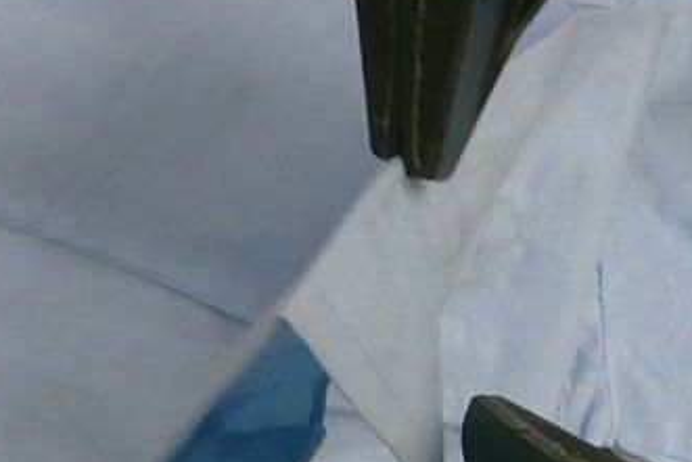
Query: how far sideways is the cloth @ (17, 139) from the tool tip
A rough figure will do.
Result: left 8 centimeters
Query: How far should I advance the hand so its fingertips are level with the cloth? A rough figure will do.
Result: about 17 centimeters
